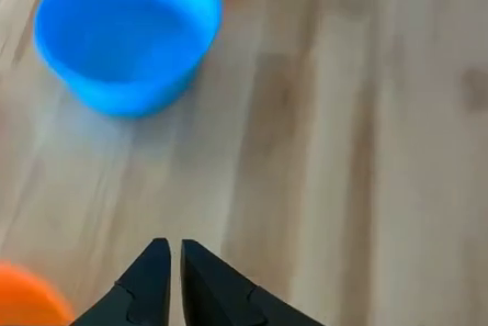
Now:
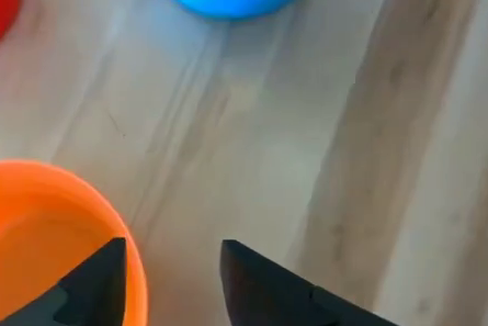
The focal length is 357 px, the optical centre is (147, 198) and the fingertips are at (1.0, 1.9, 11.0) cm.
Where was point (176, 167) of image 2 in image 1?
[107, 245]
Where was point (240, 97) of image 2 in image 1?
[152, 176]
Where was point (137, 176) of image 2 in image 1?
[75, 258]
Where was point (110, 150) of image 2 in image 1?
[48, 240]
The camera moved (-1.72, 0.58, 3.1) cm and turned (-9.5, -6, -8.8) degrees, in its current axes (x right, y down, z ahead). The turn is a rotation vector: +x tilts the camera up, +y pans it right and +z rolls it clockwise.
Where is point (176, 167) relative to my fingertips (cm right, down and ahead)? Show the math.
In image 1: (107, 245)
Lens distortion: small
With the camera's turn undone = (107, 245) rotated by (9.5, 6, 8.8) degrees = (143, 182)
Shift in x = 143 − 176 = -33 px
Pixels from centre = 143 − 147 = -4 px
Depth = (focal length × move right − pixels from centre × move ahead) / shift = (357 × (-1.72) − (-4) × 3.1) / (-33) = (-614.04 − (-12.4)) / (-33) = -601.64 / (-33) = 18.2 cm
Right of the camera = (x − centre x) × depth / focal length = (176 − 147) × 18.2 / 357 = 1.5 cm
Down from the camera = (y − centre y) × depth / focal length = (167 − 198) × 18.2 / 357 = -1.6 cm
Offset = (right, down, depth) − fingertips = (1.5, -1.6, 18.2) − (1.0, 1.9, 11.0) = (0.5, -3.5, 7.2) cm
Between the fingers? no
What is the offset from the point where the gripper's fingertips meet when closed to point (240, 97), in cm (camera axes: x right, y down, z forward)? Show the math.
In image 1: (152, 176)
Lens distortion: small
With the camera's turn undone = (152, 176) rotated by (9.5, 6, 8.8) degrees = (198, 119)
Shift in x = 198 − 240 = -42 px
Pixels from centre = 198 − 147 = 51 px
Depth = (focal length × move right − pixels from centre × move ahead) / shift = (357 × (-1.72) − 51 × 3.1) / (-42) = (-614.04 − 158.1) / (-42) = -772.14 / (-42) = 18.4 cm
Right of the camera = (x − centre x) × depth / focal length = (240 − 147) × 18.4 / 357 = 4.8 cm
Down from the camera = (y − centre y) × depth / focal length = (97 − 198) × 18.4 / 357 = -5.2 cm
Offset = (right, down, depth) − fingertips = (4.8, -5.2, 18.4) − (1.0, 1.9, 11.0) = (3.8, -7.1, 7.4) cm
Between the fingers? no
